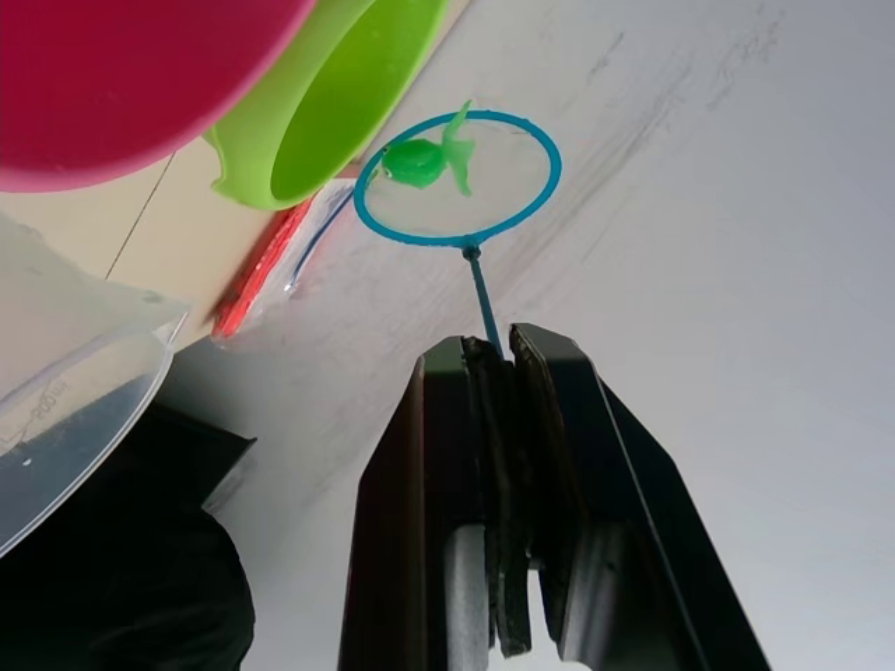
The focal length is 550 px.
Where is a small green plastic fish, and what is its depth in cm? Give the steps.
Position in the image: (414, 161)
Edges: (399, 142), (473, 149)
Apparent size = sqrt((473 - 399)^2 + (149 - 142)^2) = 74 px
Physical size ≈ 2.6 cm
Distance from the camera = focal length * physical size / apparent size = 550 * 2.6 / 74 = 19.3 cm
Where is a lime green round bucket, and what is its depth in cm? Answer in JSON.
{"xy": [383, 42], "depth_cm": 23.2}
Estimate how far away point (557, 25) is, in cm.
61.9
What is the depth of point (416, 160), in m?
0.189
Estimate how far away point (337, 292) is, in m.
0.780
